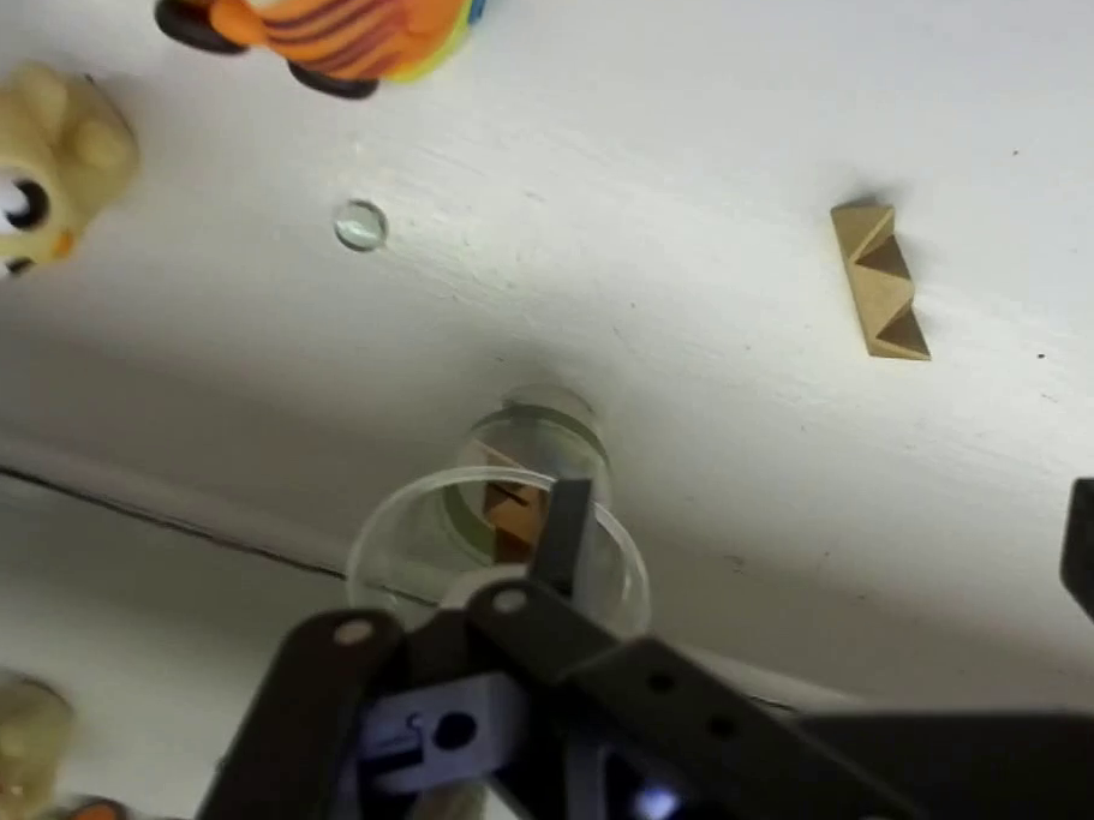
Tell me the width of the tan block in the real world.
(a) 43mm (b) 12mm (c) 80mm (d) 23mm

d

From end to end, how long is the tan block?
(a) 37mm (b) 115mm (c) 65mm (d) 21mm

c

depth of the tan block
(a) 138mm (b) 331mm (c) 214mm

b

